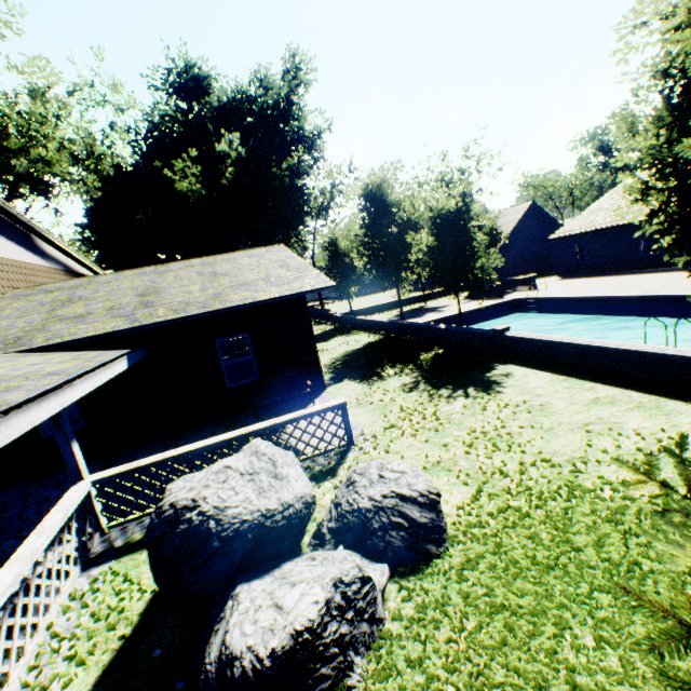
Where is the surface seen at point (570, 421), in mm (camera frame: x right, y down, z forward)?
(4426, 1497, 6793)

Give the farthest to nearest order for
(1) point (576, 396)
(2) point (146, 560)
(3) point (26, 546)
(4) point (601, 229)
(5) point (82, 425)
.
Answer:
(4) point (601, 229)
(5) point (82, 425)
(1) point (576, 396)
(2) point (146, 560)
(3) point (26, 546)

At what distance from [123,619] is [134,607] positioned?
160mm

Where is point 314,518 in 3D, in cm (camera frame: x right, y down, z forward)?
(-48, 272, 543)

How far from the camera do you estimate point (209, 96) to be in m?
44.4

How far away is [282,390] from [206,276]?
5.04 metres

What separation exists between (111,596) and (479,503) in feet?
17.5

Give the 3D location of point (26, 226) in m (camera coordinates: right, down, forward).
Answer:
(-13.87, -5.19, 15.02)

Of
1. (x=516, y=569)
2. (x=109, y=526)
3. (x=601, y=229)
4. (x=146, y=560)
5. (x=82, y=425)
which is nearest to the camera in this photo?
(x=516, y=569)

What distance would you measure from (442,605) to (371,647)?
85 centimetres

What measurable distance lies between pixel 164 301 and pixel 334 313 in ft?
68.2

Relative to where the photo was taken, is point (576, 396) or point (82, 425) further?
point (82, 425)

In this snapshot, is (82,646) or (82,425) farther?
(82,425)

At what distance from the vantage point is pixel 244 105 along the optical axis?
49.6 meters

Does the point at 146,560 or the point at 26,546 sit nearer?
the point at 26,546

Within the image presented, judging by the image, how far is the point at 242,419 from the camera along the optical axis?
10797 millimetres

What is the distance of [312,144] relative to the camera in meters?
48.2

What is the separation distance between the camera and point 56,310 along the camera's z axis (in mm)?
10406

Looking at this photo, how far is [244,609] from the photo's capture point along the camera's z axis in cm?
338

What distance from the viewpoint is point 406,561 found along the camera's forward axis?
4.26 metres

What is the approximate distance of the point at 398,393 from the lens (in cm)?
1022

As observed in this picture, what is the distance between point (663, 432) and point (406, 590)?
5222mm

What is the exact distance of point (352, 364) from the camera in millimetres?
14852
